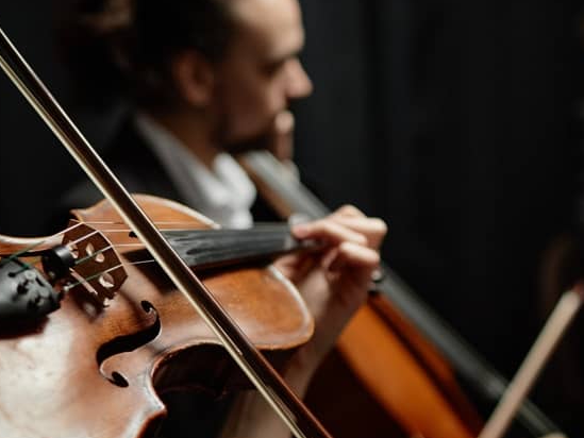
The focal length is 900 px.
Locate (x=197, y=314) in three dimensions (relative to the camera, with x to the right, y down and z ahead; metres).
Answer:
(-0.06, 0.06, 0.60)

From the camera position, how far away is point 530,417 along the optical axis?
137 cm

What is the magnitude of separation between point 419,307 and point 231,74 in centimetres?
43

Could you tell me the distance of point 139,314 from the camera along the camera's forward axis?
0.56 meters

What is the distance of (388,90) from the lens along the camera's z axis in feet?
6.73

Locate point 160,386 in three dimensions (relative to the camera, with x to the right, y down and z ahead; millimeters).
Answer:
(-81, 103, 551)

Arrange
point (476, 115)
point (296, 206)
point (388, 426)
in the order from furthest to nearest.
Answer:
point (476, 115)
point (296, 206)
point (388, 426)

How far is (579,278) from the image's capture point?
1.75 metres

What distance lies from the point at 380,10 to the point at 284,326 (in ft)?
4.89

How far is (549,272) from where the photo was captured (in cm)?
175

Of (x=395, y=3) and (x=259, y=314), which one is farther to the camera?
(x=395, y=3)

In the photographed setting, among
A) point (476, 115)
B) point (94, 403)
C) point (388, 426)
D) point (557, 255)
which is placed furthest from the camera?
point (476, 115)

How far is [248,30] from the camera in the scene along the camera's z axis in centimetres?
125

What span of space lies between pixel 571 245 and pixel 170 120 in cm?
90

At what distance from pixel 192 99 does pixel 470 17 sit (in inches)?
45.6

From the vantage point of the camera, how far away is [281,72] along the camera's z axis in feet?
4.18

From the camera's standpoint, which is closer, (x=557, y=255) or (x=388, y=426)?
(x=388, y=426)

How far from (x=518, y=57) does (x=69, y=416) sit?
6.58 ft

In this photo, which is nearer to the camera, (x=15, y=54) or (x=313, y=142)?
(x=15, y=54)

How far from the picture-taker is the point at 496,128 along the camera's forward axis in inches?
88.9

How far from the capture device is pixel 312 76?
6.32 feet

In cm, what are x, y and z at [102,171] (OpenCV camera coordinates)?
(-10, -3, 50)

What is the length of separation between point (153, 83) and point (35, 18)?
20.6 inches
